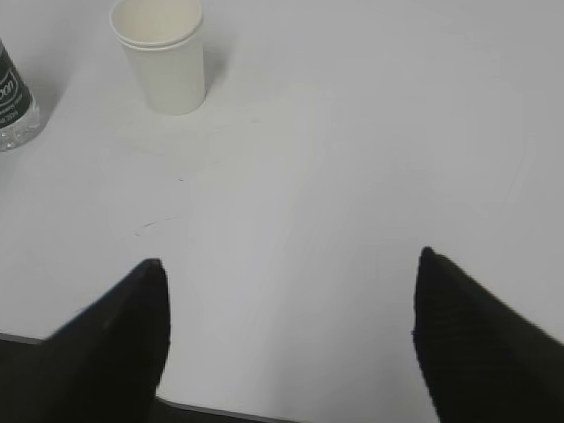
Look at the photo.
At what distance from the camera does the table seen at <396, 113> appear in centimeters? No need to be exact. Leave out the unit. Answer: 44
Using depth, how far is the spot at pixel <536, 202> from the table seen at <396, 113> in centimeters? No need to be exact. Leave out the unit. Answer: 14
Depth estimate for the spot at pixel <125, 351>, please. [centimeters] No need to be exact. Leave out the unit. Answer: 9
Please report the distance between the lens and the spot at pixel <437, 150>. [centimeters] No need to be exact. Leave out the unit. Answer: 42
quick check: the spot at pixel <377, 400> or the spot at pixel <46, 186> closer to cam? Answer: spot at pixel <377, 400>
